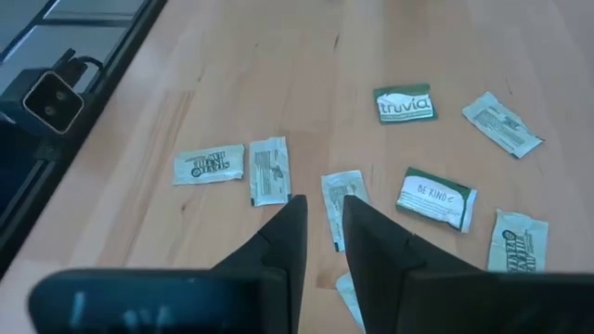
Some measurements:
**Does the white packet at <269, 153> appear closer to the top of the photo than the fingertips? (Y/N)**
Y

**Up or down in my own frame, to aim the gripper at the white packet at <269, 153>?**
down

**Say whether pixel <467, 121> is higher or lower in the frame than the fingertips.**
higher

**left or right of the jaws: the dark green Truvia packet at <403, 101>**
right

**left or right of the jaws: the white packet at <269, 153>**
left

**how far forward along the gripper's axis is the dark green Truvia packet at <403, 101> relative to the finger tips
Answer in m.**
0.183 meters

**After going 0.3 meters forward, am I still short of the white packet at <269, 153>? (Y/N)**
N

